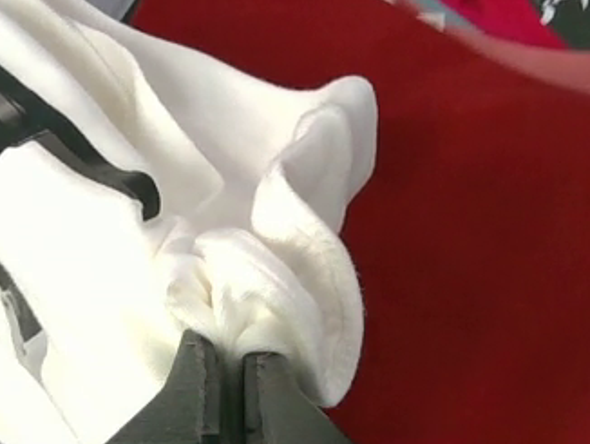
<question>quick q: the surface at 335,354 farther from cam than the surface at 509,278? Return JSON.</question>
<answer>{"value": false}</answer>
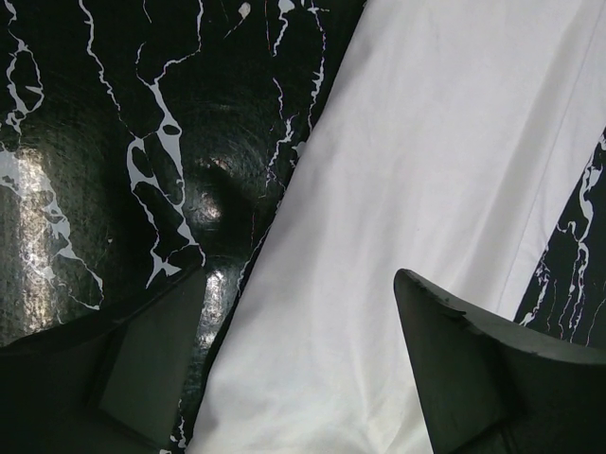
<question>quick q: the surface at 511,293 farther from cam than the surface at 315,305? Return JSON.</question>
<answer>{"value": true}</answer>
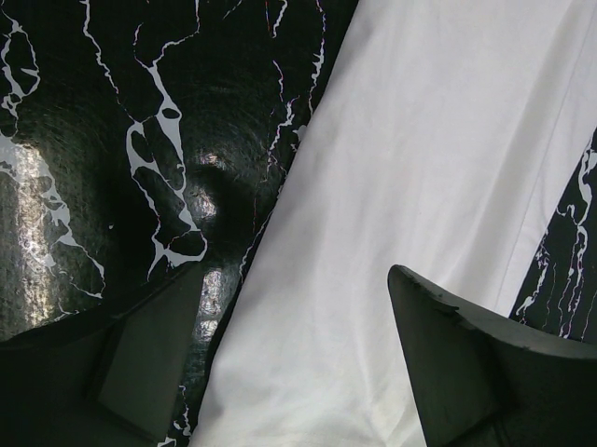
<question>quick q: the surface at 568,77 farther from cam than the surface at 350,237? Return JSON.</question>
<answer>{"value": true}</answer>
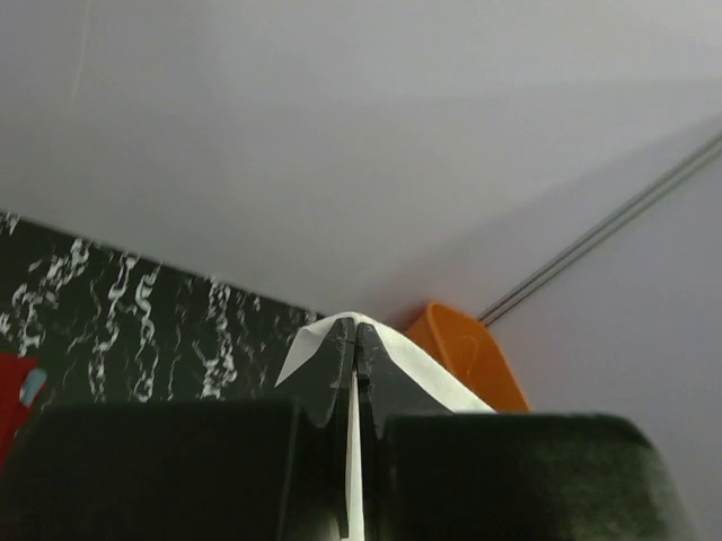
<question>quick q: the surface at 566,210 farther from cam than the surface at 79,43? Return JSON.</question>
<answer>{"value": true}</answer>
